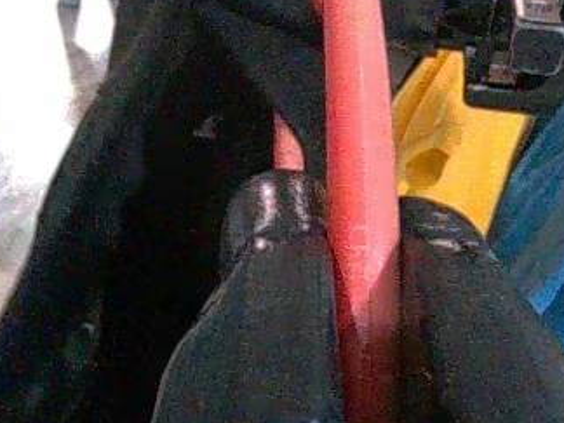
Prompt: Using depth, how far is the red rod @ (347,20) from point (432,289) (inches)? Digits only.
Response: 1.6

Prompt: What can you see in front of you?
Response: A red rod, black gripper fingers, something yellow and something blue

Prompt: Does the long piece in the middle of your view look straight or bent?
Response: Straight

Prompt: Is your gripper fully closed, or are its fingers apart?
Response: Fingers apart, partly open

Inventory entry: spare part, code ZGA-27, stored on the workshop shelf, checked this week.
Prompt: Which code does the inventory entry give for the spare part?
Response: ZGA-27

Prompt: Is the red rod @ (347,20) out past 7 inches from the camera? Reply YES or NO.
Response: NO

